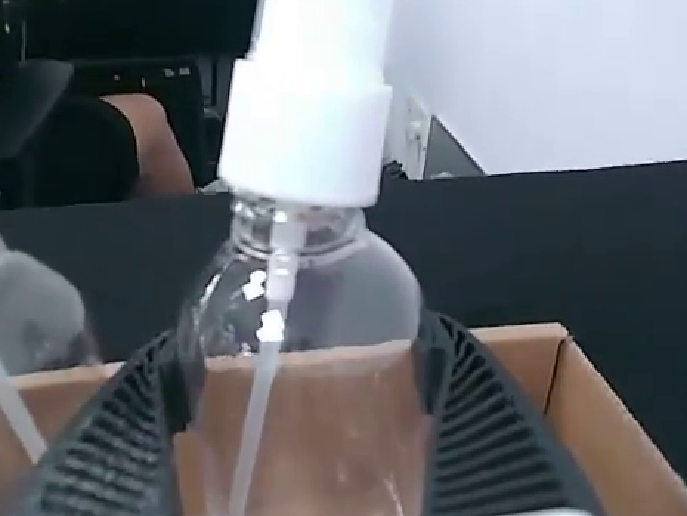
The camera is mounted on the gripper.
Query: What's the distance from my viewpoint to point column 302, row 294?
Result: 10.9 centimetres
Query: Does point column 557, row 283 appear closer to the camera than point column 344, row 305 in this picture?
Result: No
Query: What's the camera depth reading for point column 463, row 419?
Result: 9.9 centimetres
Query: Next, the distance between point column 104, row 430 and point column 344, row 305.
Result: 4.1 centimetres
Query: Determine the additional camera distance of point column 43, row 95 over point column 664, row 305.
Result: 62.7 centimetres
Query: Give me the depth of point column 104, row 430.
Result: 9.8 centimetres
Query: what's the real distance point column 463, row 419 to point column 557, row 283
Result: 20.2 centimetres
